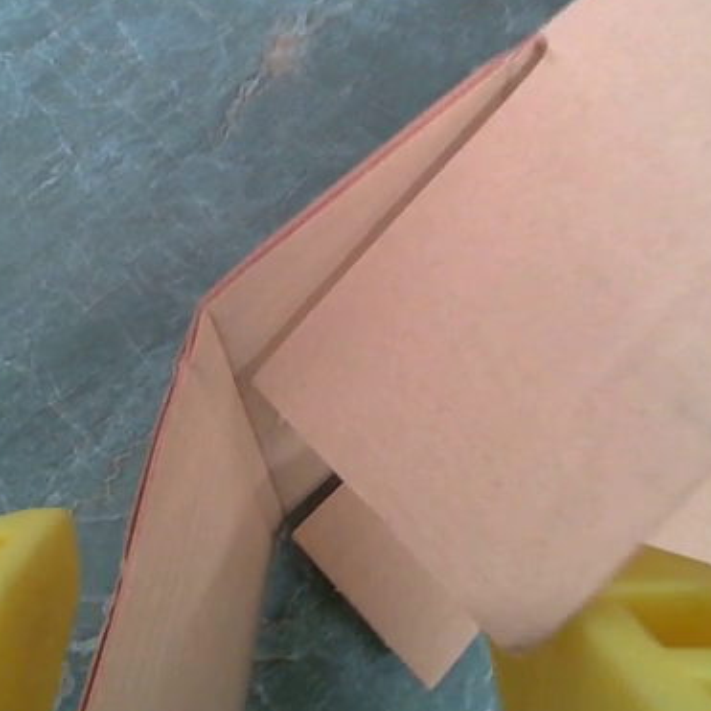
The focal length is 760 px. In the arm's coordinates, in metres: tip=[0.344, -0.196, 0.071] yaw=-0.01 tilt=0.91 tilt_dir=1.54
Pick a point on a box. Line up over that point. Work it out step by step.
Box: pixel (583, 265)
Going straight down, the gripper lands at: (275, 578)
Error right in the image ≈ 0.029 m
Error up in the image ≈ 0.021 m
Image right, in the arm's axes = (cos(yaw), sin(yaw)) = (cos(-0.01), sin(-0.01)) = (1.000, -0.010)
Image up, in the arm's axes = (-sin(yaw), cos(yaw)) = (0.010, 1.000)
Move = error right × image right + error up × image up = 0.029 × (1.000, -0.010) + 0.021 × (0.010, 1.000) = (0.029, 0.021) m
Target = tip + move = (0.344, -0.196) + (0.029, 0.021) = (0.373, -0.175) m
Length of the move = √(0.029² + 0.021²) = 0.036 m
Lined up before moving (within 0.02 m)? 0.036 ≥ 0.02, so no
